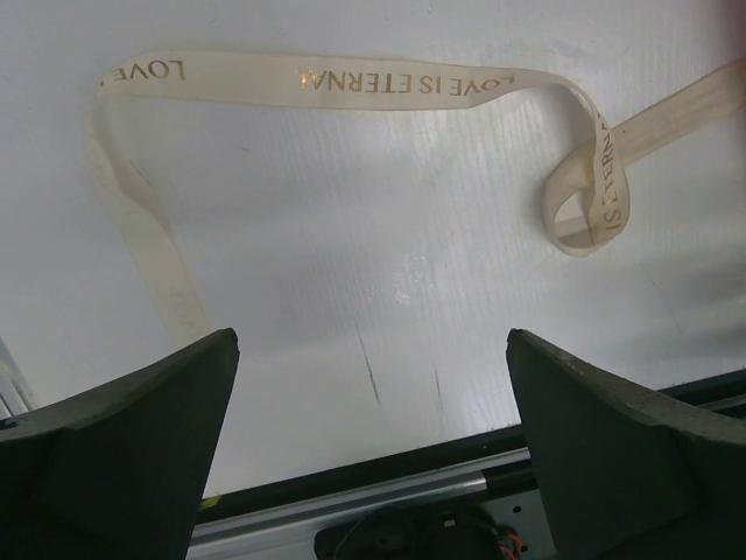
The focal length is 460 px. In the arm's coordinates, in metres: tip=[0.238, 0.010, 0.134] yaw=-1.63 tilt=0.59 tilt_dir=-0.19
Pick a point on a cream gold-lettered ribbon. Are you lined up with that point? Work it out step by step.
Cream gold-lettered ribbon: pixel (273, 81)
Spot straight below the gripper: (356, 254)
Offset right in the image ≈ -0.041 m
Offset up in the image ≈ 0.092 m
Image right, in the arm's axes = (cos(yaw), sin(yaw)) = (cos(-1.63), sin(-1.63)) = (-0.059, -0.998)
Image up, in the arm's axes = (-sin(yaw), cos(yaw)) = (0.998, -0.059)
Move = offset right × image right + offset up × image up = -0.041 × (-0.059, -0.998) + 0.092 × (0.998, -0.059) = (0.094, 0.035) m
New position = tip + move = (0.238, 0.010) + (0.094, 0.035) = (0.332, 0.045) m
Length of the move = √(0.094² + 0.035²) = 0.100 m
Lined up (within 0.02 m)? 0.100 ≥ 0.02, so no
